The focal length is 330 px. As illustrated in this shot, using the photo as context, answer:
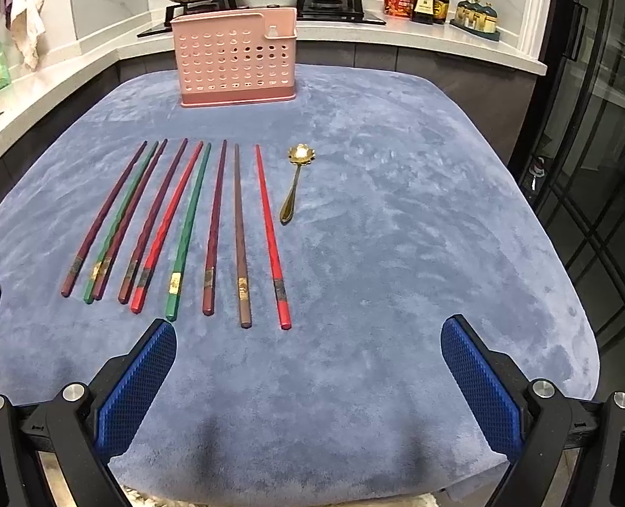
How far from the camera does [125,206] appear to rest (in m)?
0.289

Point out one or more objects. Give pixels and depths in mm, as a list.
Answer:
- gold spoon (295, 181): 328 mm
- pink perforated utensil holder (235, 58): 409 mm

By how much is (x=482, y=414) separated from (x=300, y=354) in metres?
0.143

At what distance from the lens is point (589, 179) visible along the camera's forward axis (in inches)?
28.62

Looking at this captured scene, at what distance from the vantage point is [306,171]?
34.0 centimetres

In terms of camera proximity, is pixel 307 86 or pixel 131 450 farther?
pixel 307 86

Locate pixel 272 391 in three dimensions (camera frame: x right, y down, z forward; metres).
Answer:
(-0.025, 0.086, 0.189)

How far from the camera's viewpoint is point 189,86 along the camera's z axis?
1.427ft

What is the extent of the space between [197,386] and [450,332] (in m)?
0.156

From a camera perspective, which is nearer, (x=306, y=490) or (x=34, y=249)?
(x=306, y=490)

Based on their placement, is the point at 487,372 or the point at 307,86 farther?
the point at 307,86

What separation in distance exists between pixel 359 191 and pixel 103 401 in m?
0.293

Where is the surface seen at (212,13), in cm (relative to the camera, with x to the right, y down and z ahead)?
(-15.4, -36.6, 38.7)

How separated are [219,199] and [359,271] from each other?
14.9cm

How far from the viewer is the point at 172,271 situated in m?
0.240

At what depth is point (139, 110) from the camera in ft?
1.489

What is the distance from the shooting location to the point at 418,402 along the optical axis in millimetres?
185

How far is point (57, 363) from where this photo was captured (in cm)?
17.9
